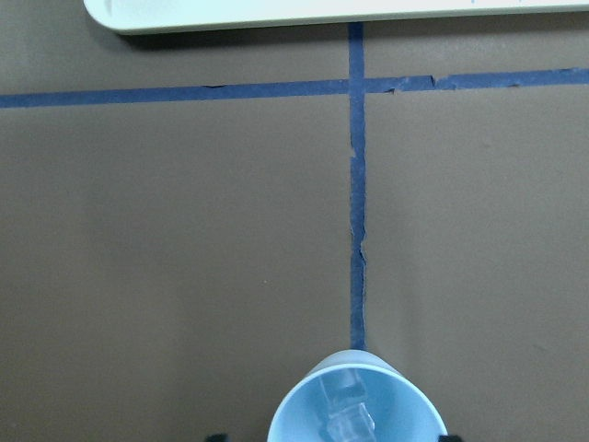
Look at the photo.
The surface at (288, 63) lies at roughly 0.283 meters from the camera.
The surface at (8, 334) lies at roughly 0.287 meters from the camera.
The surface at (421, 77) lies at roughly 0.272 meters from the camera.
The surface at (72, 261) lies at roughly 0.287 meters from the camera.
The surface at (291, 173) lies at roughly 0.276 meters from the camera.
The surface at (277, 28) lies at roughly 0.286 meters from the camera.
